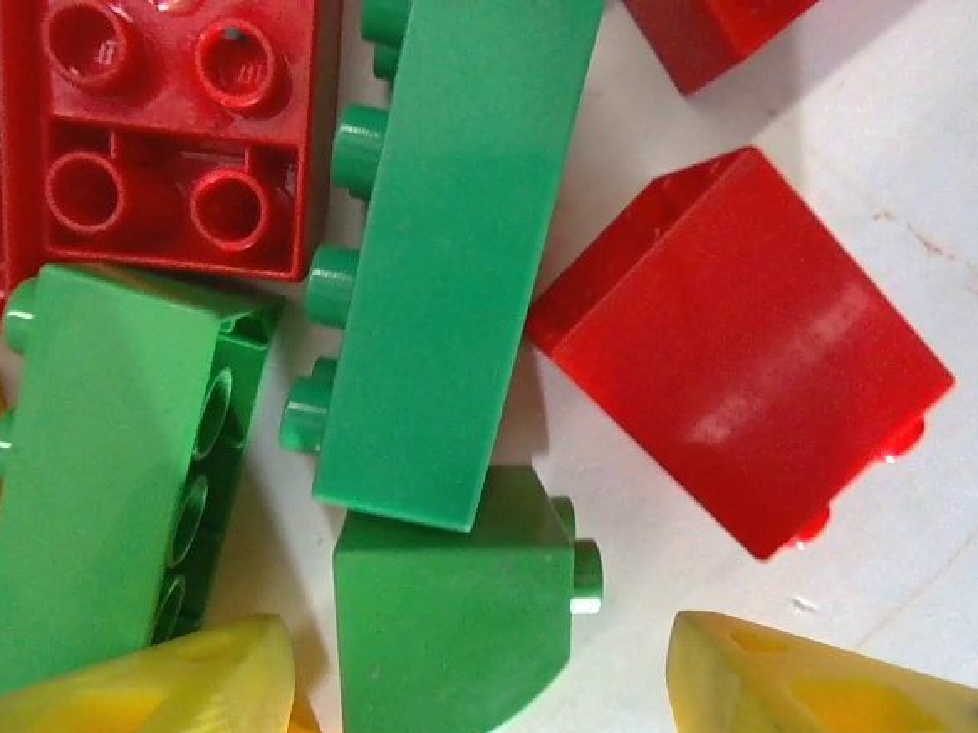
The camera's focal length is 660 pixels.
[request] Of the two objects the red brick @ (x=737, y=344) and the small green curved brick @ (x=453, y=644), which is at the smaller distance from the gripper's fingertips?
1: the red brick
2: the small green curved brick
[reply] 2
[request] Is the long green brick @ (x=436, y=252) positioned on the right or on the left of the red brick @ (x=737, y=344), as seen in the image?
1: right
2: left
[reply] 2
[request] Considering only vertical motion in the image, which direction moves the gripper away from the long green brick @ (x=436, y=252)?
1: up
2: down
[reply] 2
